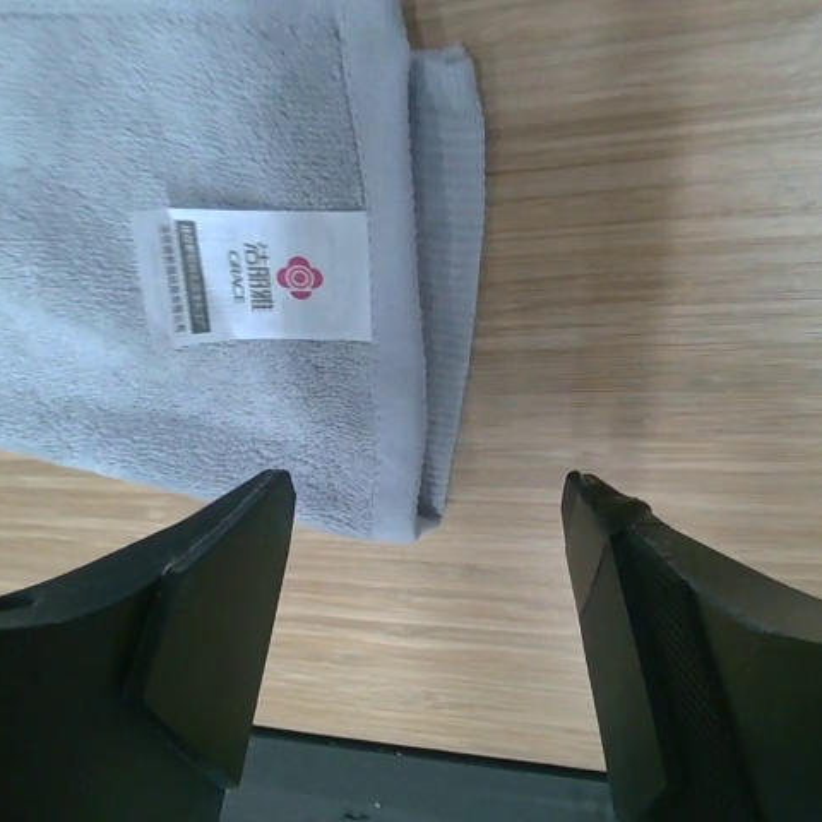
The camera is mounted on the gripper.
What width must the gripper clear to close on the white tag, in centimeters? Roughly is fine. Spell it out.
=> three centimetres
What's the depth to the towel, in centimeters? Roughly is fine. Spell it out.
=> fifteen centimetres
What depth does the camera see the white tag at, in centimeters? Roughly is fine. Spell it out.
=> sixteen centimetres
